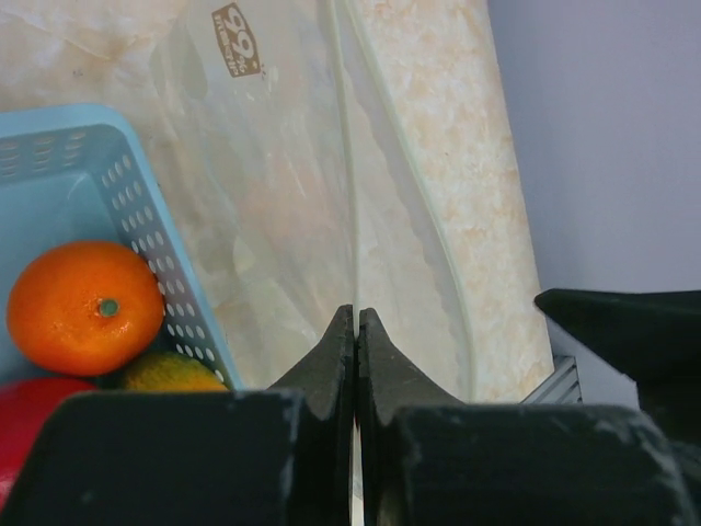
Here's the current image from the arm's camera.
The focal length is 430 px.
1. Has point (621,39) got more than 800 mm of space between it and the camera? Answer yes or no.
no
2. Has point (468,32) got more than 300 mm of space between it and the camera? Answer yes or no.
yes
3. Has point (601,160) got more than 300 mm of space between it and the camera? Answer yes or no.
yes
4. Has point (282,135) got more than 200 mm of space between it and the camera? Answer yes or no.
yes
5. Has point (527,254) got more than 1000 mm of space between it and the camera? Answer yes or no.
no
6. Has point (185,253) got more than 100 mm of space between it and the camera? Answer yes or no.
yes
